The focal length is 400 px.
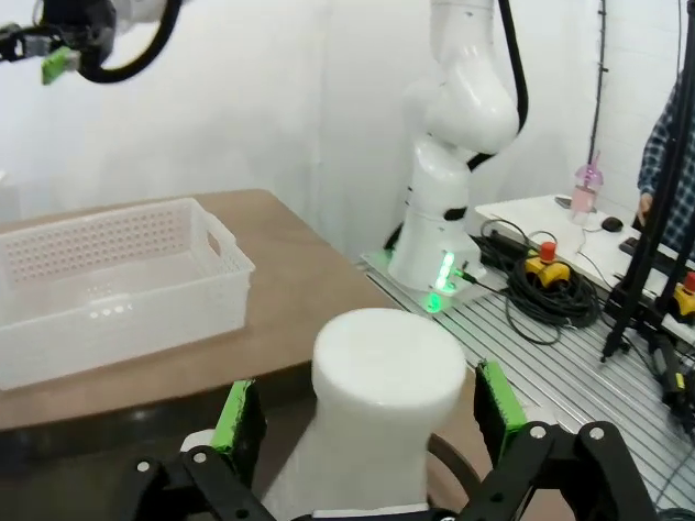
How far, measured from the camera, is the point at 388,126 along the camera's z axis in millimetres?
1655

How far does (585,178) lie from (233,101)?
1.232 m

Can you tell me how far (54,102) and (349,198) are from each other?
4.153 feet

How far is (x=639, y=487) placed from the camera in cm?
6.2

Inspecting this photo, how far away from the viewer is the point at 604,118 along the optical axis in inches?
117.96

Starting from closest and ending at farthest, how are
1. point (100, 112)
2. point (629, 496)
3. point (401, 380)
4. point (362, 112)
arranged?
point (629, 496), point (401, 380), point (100, 112), point (362, 112)

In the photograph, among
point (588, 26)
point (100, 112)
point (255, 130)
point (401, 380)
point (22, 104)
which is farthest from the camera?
point (588, 26)

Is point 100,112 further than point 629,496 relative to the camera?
Yes

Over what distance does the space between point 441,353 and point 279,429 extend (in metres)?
0.210

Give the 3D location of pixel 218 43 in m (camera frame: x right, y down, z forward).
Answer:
(-0.432, -0.729, 1.150)

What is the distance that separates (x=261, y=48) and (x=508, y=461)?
1.490 metres

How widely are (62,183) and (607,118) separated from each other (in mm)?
3972

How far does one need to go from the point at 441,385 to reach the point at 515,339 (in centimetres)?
65.1

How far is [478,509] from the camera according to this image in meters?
0.067

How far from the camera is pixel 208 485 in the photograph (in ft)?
0.263

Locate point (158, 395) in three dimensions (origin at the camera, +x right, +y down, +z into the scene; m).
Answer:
(-0.157, 0.112, 0.293)

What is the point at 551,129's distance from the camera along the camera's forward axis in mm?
2502

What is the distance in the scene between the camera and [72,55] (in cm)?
23.4

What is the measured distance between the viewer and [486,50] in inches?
22.71

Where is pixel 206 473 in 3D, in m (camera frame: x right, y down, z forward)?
(-0.035, 0.052, 0.084)

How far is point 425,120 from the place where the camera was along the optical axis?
679 mm

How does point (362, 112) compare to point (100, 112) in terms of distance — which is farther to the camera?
point (362, 112)

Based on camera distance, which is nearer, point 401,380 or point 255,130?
point 401,380
